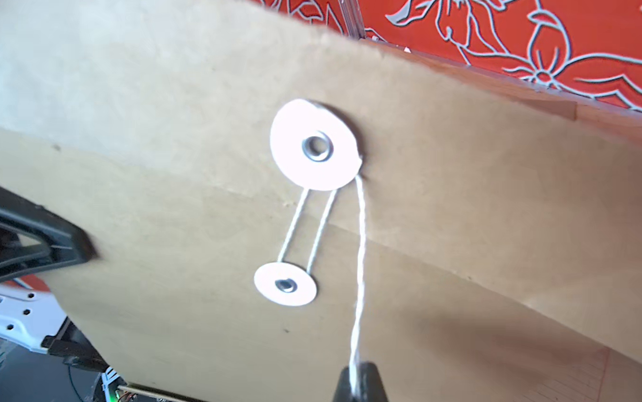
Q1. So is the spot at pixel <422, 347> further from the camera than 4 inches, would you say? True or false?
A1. true

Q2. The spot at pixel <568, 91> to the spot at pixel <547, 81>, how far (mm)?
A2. Somewhere around 40 millimeters.

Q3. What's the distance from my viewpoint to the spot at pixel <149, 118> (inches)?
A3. It's 3.7 inches away.

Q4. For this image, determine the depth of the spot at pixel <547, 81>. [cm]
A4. 54.5 centimeters, roughly.

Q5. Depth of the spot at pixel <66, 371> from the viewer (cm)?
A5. Close to 59.1 centimeters.

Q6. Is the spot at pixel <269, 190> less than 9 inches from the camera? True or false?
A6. true

